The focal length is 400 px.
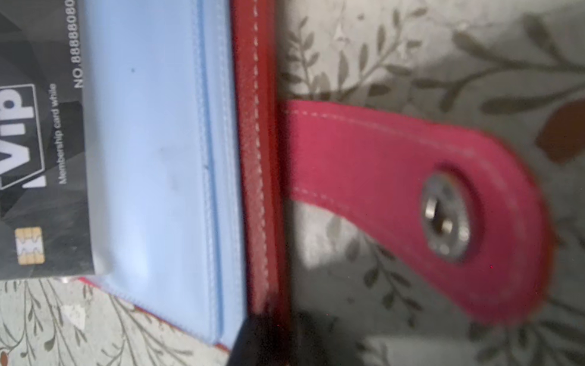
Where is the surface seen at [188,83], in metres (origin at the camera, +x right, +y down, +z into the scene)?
(-0.024, -0.022, 0.089)

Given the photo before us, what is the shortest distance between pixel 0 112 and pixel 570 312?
0.142 metres

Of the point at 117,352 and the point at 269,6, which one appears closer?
the point at 269,6

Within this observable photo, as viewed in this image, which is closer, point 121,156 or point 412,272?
point 412,272

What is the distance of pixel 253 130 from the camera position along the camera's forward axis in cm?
8.7

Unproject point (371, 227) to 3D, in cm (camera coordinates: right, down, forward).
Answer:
(1.6, 0.8, 8.5)

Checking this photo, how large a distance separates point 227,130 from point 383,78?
0.035m

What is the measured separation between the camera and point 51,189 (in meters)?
0.119

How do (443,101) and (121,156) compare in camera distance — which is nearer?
(443,101)

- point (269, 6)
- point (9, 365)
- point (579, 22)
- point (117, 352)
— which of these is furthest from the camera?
point (9, 365)

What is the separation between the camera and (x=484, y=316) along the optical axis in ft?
0.255

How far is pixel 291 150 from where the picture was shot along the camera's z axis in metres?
0.091

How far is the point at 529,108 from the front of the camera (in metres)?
0.067

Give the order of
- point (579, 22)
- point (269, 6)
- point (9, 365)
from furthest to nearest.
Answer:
point (9, 365) → point (269, 6) → point (579, 22)

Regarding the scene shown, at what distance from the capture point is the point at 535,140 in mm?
67

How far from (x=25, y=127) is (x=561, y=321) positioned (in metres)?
0.134

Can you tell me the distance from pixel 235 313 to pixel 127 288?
0.039m

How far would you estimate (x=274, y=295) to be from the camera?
0.096 metres

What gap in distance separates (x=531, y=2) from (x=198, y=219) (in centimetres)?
7.9

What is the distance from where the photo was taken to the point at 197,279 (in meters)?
0.102

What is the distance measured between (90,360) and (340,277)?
4.59 inches

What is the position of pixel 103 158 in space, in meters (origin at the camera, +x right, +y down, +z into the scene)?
(-0.054, -0.007, 0.113)

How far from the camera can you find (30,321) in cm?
18.4
